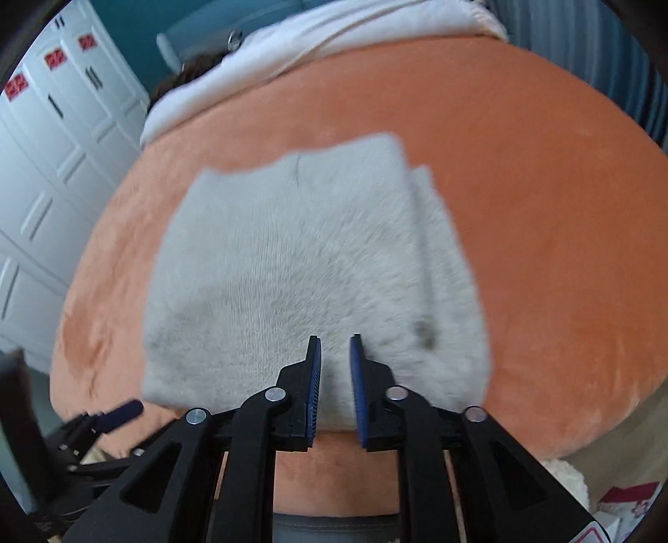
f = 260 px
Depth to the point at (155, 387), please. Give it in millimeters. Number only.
151
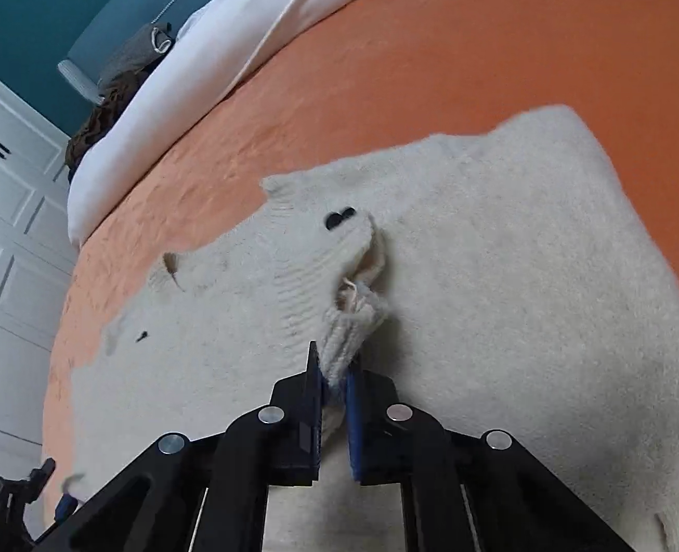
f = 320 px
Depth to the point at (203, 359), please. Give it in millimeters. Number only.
190
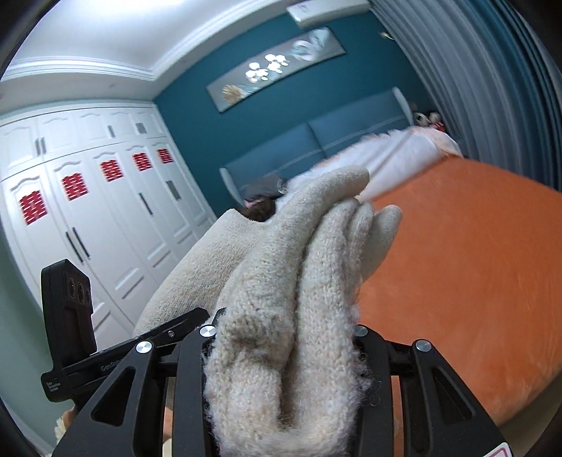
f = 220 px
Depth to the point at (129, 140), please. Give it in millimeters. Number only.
1557
